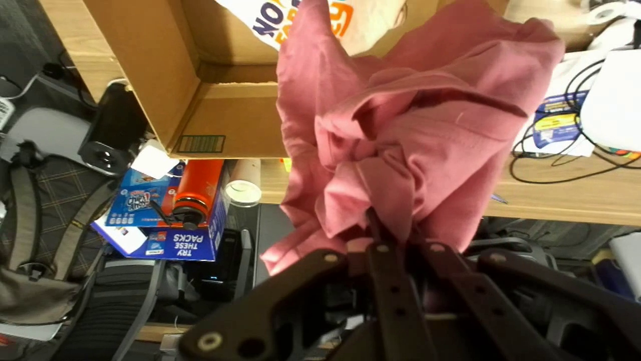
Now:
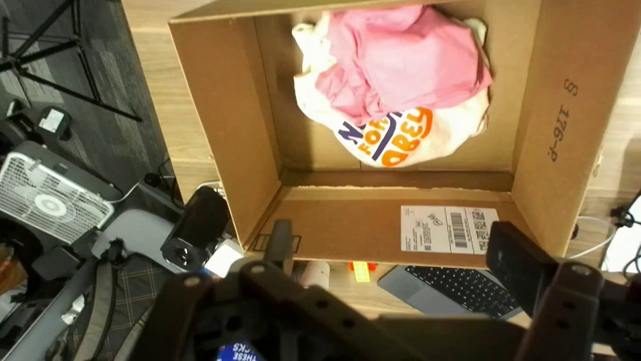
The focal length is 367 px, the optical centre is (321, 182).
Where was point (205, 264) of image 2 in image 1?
[131, 165]
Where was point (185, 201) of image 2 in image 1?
[96, 100]
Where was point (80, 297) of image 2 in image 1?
[0, 203]
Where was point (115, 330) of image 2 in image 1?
[48, 231]
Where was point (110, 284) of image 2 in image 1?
[30, 188]
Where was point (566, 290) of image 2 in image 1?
on the gripper
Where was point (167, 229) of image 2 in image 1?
[82, 128]
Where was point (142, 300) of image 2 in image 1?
[71, 201]
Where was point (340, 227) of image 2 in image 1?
[263, 125]
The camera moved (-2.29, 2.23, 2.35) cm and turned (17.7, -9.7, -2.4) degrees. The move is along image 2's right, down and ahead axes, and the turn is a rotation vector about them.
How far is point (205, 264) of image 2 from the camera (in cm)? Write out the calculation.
Same point in image 1: (131, 165)
Lens distortion: small
With the camera's turn undone = (131, 165) rotated by (-17.7, 9.7, 2.4) degrees = (199, 272)
Parallax in y = 272 - 264 = 8 px, too small to triangulate
Depth by eye ~ 82.6 cm
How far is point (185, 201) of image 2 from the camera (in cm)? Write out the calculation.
Same point in image 1: (96, 100)
Lens distortion: small
With the camera's turn undone = (96, 100) rotated by (-17.7, 9.7, 2.4) degrees = (179, 210)
Parallax in y = 210 - 201 = 9 px, too small to triangulate
Depth by eye ~ 92.6 cm
